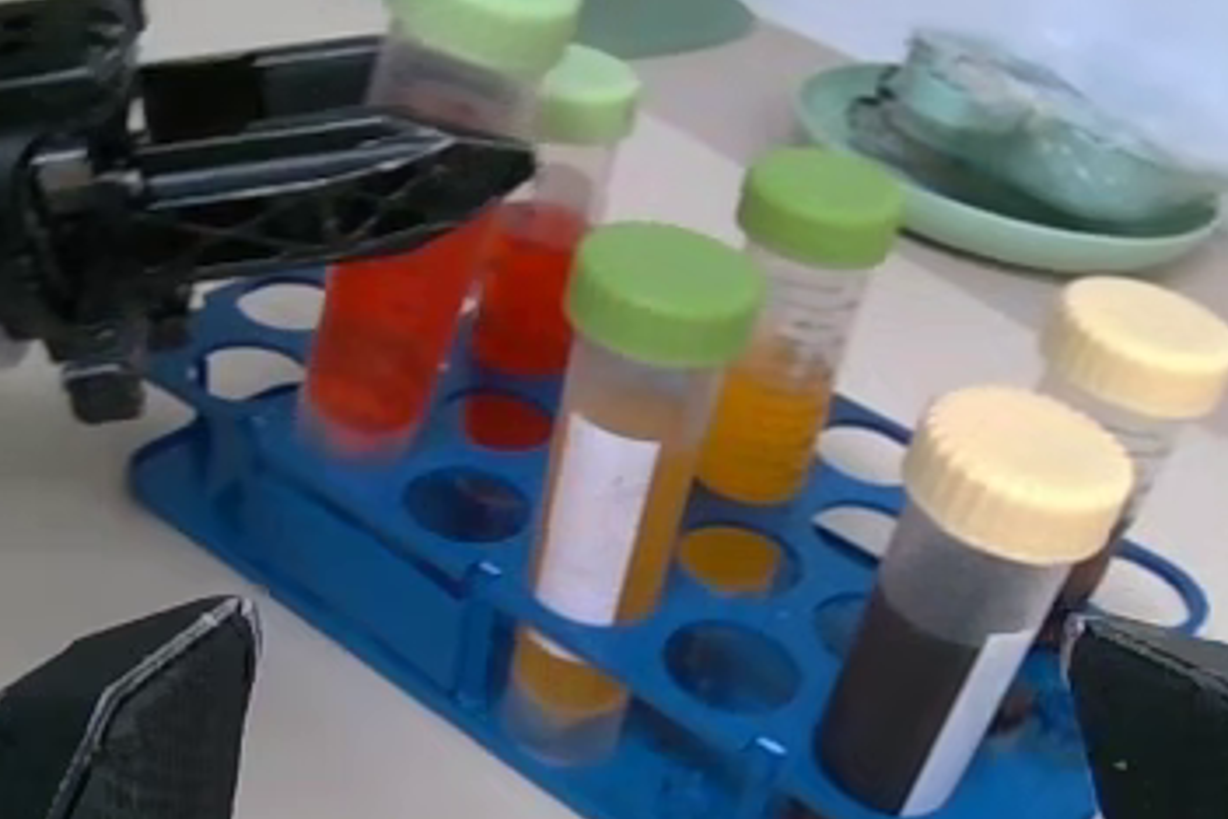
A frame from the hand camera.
Question: Estimate, in the real 3D scene, the distance from the green cap located at <662, 295> to the cream cap located at <1012, 470>. (in cm) Leave out the unit.
Answer: 6.8

Question: Let's figure out how wide the cream cap located at <1012, 470> is. (in cm) Leave out the unit.
Answer: 3.4

Question: Jaw opening for the green cap located at <662, 295> in cm? Leave out the unit.
Answer: 3.3

